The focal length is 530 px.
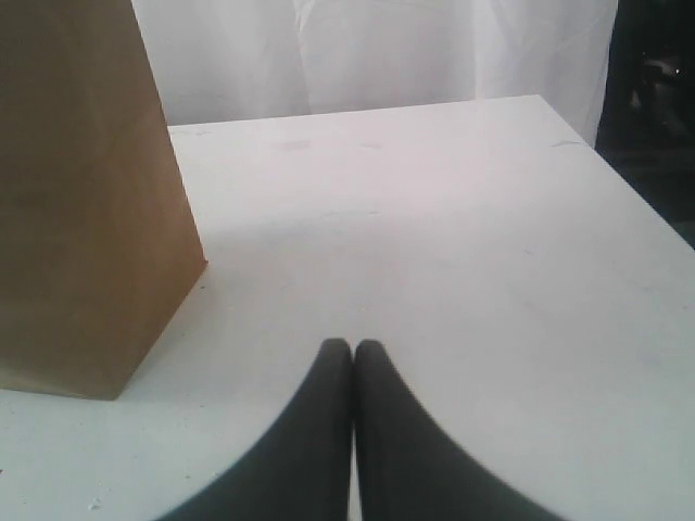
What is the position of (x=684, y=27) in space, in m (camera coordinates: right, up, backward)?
(0.881, 0.549, -1.404)

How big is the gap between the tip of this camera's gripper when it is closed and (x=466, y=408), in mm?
205

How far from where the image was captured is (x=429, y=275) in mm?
410

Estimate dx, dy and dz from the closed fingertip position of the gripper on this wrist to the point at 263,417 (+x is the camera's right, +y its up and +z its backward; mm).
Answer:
(-50, -70, -192)

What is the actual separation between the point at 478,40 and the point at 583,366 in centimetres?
58.0

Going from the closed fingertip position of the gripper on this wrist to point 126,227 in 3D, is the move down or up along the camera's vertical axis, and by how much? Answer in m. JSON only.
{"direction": "up", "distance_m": 0.040}

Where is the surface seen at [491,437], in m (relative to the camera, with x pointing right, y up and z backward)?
(0.077, -0.106, -0.286)

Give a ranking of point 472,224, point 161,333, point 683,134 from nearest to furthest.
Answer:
point 161,333
point 472,224
point 683,134

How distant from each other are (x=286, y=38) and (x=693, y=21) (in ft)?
3.928

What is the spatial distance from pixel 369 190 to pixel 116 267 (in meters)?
0.274

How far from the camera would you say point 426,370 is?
1.081 feet

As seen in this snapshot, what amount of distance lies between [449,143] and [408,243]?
0.687 ft

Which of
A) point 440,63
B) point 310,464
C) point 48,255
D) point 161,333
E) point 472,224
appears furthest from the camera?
point 440,63

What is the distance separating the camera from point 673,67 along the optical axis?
57.45 inches

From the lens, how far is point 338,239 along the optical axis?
0.465m

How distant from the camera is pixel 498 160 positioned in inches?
22.29

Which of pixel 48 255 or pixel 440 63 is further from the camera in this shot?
pixel 440 63

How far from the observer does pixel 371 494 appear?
62mm

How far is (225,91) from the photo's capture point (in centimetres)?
81.0

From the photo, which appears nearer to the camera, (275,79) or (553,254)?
(553,254)

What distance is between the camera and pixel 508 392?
310mm

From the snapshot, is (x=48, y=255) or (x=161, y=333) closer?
(x=48, y=255)

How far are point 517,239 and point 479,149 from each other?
184 millimetres

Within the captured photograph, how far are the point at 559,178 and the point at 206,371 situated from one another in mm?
372

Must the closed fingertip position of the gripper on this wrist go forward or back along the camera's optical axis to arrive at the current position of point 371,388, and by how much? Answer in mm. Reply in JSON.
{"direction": "back", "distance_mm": 28}

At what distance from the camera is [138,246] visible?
13.67 inches

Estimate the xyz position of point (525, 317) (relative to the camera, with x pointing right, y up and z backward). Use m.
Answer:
(0.120, -0.053, -0.361)
